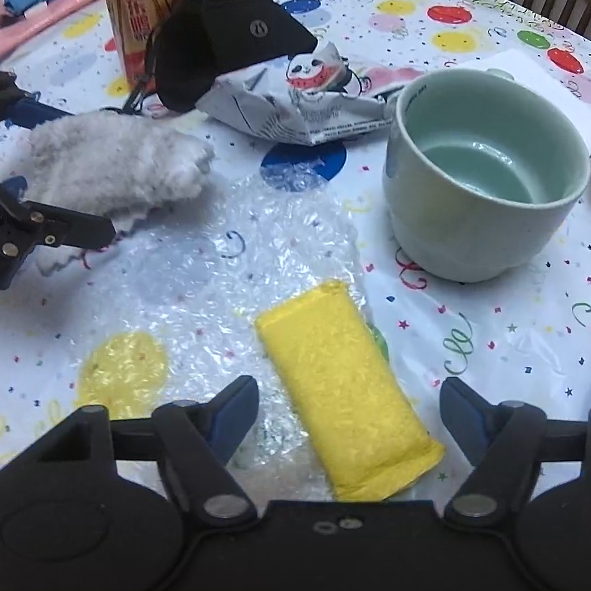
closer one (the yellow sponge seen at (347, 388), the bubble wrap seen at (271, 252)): the yellow sponge
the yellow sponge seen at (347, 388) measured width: 4.1 cm
